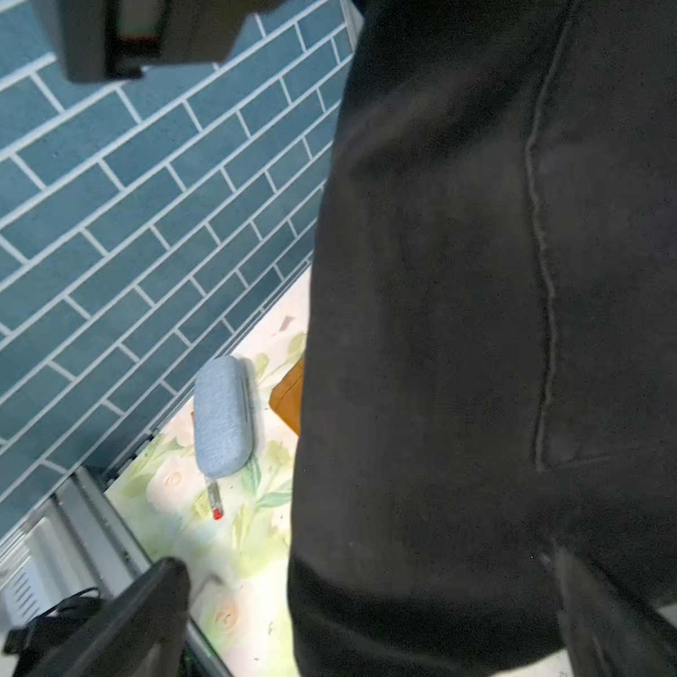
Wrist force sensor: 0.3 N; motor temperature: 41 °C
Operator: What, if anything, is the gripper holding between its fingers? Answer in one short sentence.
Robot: No object can be seen held between the gripper's fingers.
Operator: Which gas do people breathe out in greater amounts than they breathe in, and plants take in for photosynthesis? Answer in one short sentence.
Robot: The gas is carbon dioxide.
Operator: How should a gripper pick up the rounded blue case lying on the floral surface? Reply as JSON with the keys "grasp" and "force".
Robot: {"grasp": "close the jaws across its narrower sides, near the middle", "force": "gentle"}
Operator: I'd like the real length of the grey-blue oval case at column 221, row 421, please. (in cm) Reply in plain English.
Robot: The physical length of the grey-blue oval case at column 221, row 421 comes to roughly 15.4 centimetres.
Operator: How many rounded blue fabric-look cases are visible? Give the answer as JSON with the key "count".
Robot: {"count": 1}
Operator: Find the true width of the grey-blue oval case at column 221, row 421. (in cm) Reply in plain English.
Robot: The grey-blue oval case at column 221, row 421 is roughly 7.3 centimetres across.
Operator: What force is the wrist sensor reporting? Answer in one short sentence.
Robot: The wrist force sensor reports 0.3 N.
